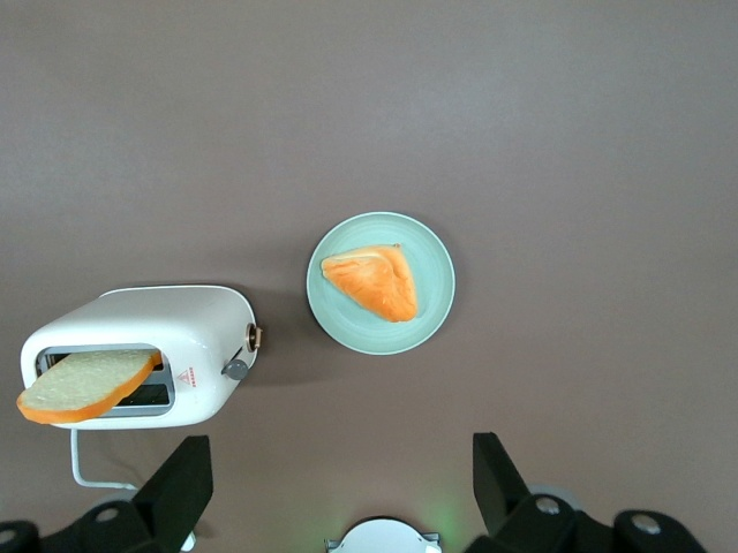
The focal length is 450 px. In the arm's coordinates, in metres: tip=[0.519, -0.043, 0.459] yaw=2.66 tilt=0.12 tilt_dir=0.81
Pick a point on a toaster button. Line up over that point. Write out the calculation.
Toaster button: pixel (235, 370)
Going straight down, the gripper lands at: (378, 235)
Offset right in the picture ≈ -0.160 m
Offset up in the picture ≈ -0.130 m
Picture right, in the arm's axes = (cos(yaw), sin(yaw)) = (cos(2.66), sin(2.66)) = (-0.886, 0.463)
Picture up, in the arm's axes = (-sin(yaw), cos(yaw)) = (-0.463, -0.886)
Move = offset right × picture right + offset up × picture up = -0.160 × (-0.886, 0.463) + (-0.130) × (-0.463, -0.886) = (0.202, 0.041) m
New position = tip + move = (0.519, -0.043) + (0.202, 0.041) = (0.721, -0.002) m
Length of the move = √(0.202² + 0.041²) = 0.206 m
Lined up to begin with (within 0.02 m)? 0.206 ≥ 0.02, so no
